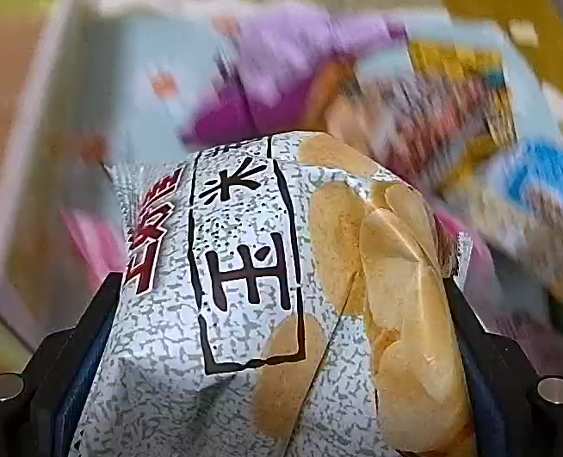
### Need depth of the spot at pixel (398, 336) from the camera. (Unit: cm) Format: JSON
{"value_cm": 8.8}

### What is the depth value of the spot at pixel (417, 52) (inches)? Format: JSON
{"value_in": 13.4}

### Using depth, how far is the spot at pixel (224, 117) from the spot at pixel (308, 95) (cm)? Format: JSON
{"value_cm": 6.6}

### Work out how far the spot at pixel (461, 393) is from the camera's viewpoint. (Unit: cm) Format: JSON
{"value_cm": 8.2}

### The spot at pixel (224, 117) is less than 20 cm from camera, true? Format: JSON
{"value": false}

